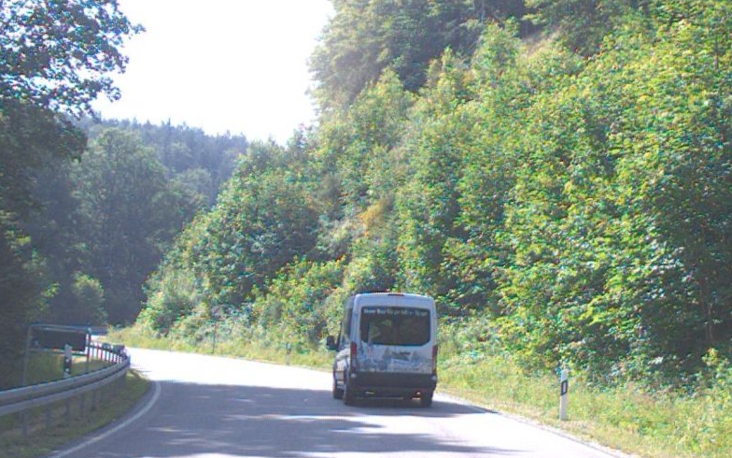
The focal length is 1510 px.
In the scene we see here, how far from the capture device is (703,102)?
33641 mm

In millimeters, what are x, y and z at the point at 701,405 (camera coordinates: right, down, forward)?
(5958, 2973, 26290)

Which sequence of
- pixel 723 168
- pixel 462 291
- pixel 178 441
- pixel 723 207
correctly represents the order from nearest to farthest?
pixel 178 441, pixel 723 207, pixel 723 168, pixel 462 291

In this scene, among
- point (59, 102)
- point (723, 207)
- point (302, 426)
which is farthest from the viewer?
point (59, 102)

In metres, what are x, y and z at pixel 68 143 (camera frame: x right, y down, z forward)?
(-9.09, -2.47, 48.01)

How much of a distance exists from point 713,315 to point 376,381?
7.41m

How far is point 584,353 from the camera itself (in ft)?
138

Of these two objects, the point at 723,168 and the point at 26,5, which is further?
the point at 26,5

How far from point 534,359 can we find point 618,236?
11523 mm

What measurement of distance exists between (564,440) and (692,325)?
36.8 ft

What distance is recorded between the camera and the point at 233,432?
25169 millimetres

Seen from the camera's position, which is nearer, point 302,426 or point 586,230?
point 302,426

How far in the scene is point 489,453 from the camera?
66.3 feet

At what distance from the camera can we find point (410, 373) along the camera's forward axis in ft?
108

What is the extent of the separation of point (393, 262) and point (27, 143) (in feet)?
102

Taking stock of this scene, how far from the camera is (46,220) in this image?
158 feet

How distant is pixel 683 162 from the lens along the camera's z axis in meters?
31.4

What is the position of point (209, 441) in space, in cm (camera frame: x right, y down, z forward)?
(-235, 306, 2300)

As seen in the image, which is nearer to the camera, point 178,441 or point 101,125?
point 178,441

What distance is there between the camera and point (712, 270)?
115ft

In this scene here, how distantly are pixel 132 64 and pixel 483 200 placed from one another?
15.4 m

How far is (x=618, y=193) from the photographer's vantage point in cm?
3481

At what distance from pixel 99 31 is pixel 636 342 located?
20.4m
